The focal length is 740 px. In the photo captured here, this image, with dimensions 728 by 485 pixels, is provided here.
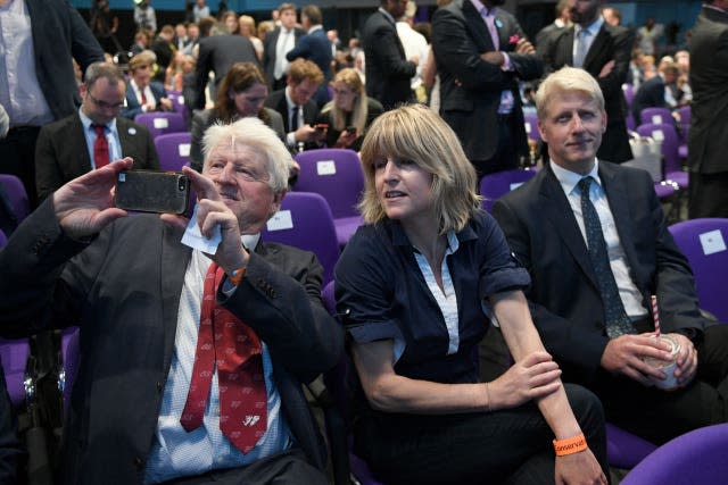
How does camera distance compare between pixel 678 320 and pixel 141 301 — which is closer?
pixel 141 301

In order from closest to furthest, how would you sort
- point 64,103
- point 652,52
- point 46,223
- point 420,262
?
1. point 46,223
2. point 420,262
3. point 64,103
4. point 652,52

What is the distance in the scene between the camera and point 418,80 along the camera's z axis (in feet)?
25.2

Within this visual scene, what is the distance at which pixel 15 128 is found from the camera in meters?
3.59

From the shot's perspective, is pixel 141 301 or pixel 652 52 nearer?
pixel 141 301

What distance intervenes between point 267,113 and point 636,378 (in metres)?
2.69

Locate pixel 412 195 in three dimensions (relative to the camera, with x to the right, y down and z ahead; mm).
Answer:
(119, -115, 1826)

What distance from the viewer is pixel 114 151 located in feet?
12.6

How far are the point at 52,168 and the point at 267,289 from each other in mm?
2395

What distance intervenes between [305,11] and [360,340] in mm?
6382

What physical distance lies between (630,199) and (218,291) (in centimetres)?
141

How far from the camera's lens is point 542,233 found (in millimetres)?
2229

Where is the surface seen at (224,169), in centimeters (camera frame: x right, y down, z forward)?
(-35, -18, 187)

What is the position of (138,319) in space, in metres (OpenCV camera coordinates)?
(-0.49, 0.17, 1.60)

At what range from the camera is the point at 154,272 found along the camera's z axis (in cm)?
167

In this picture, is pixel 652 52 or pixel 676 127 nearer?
pixel 676 127

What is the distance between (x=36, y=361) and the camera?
7.13 ft

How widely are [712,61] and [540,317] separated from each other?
8.16ft

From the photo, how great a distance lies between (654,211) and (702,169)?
1.89m

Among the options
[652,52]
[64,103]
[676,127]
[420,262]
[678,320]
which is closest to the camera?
[420,262]

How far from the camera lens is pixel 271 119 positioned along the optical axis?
13.4ft

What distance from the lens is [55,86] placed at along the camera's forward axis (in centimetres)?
362

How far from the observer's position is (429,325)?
1.75 metres
